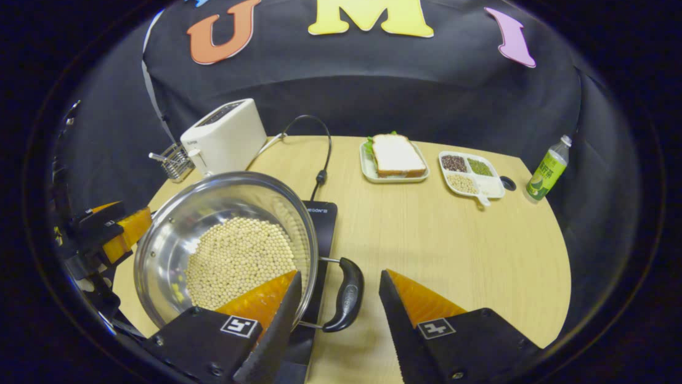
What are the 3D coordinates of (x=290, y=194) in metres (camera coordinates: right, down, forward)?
(-0.054, 0.003, 0.207)

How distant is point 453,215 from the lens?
341 millimetres

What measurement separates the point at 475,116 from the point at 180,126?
1.122 meters

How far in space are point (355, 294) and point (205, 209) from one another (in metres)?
0.245

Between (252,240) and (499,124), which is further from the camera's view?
(499,124)

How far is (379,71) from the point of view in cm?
47.3

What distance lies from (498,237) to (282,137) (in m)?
0.601

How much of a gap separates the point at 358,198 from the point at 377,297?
213 mm

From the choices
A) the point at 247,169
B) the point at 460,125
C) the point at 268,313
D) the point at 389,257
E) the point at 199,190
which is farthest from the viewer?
the point at 460,125

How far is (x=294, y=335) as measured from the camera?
164 millimetres

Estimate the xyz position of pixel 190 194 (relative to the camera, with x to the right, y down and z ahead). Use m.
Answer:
(-0.214, 0.002, 0.223)

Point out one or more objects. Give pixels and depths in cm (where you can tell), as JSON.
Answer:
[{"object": "bottle", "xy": [546, 169]}, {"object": "divided dish", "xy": [472, 175], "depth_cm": 39.2}]

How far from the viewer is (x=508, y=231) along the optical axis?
291 millimetres

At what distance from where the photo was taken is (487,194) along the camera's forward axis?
1.158ft

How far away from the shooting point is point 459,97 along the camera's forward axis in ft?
1.573

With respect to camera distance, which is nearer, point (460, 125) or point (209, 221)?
point (209, 221)

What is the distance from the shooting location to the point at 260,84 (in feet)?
1.687

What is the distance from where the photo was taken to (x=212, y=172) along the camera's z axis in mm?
379
